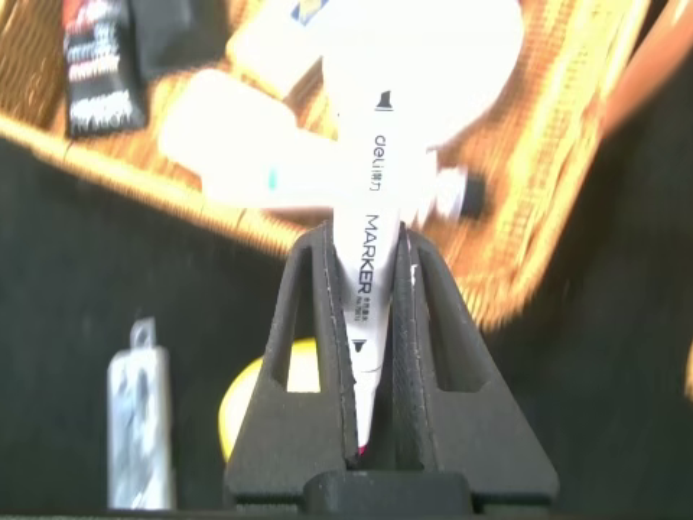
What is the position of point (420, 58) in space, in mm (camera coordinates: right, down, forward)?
(39, -107, 251)

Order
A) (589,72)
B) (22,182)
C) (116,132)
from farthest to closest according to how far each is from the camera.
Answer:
(22,182) > (116,132) > (589,72)

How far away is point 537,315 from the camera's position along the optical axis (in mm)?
252

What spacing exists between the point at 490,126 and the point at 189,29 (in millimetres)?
205

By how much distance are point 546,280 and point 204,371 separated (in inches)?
8.25

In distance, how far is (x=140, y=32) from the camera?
1.104ft

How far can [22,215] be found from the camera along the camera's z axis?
366 mm

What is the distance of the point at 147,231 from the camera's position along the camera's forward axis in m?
0.33

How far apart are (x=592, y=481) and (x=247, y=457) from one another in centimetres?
22.0

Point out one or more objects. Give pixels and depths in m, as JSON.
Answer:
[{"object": "white marker", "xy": [373, 159], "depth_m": 0.102}]

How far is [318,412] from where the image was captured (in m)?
0.08

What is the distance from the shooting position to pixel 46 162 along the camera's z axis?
0.37m

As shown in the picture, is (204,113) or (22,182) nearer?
(204,113)

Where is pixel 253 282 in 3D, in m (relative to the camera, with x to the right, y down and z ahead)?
(-0.060, 0.014, 0.300)

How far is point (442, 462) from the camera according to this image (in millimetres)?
72

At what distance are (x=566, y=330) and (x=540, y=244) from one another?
0.08 m

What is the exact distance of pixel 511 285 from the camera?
0.19 metres

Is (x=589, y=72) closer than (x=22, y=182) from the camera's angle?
Yes
